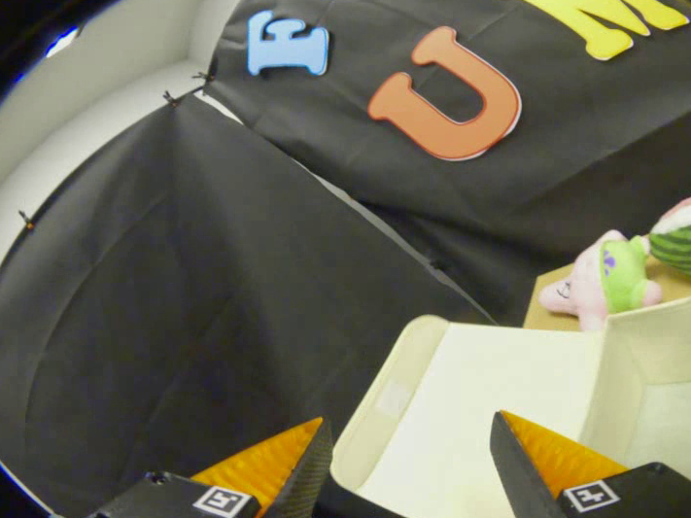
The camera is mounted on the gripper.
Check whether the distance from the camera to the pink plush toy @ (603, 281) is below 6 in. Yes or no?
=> No.
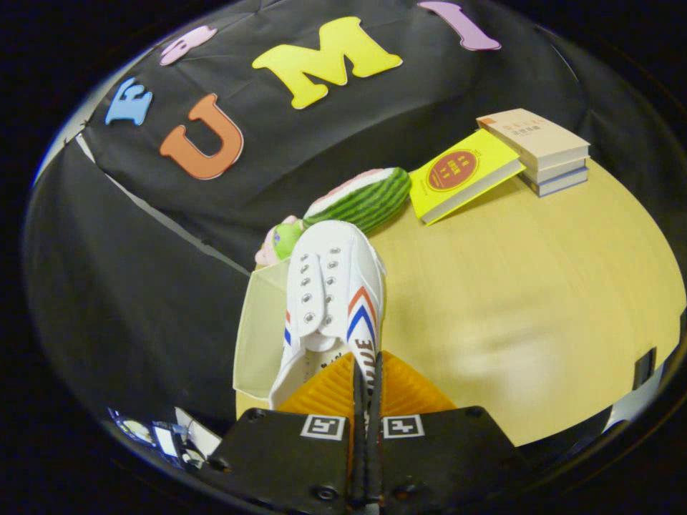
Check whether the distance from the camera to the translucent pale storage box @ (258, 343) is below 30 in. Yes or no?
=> Yes.
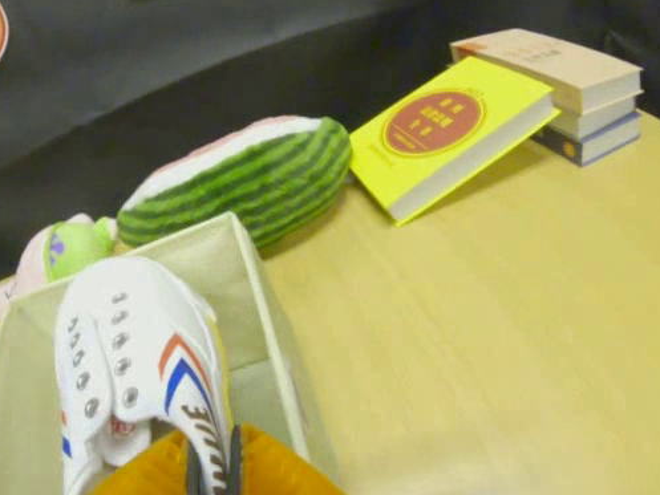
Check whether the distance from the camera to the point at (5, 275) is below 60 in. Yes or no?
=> Yes.
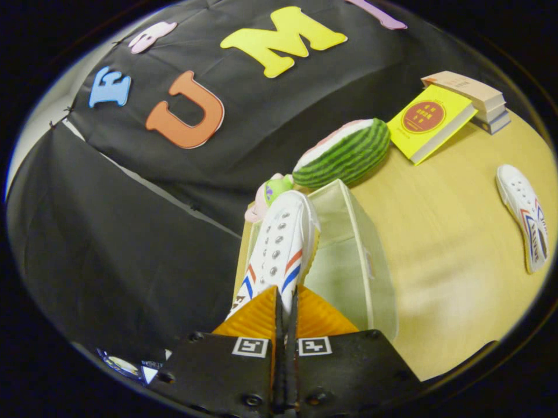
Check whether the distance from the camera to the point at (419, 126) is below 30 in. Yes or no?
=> Yes.
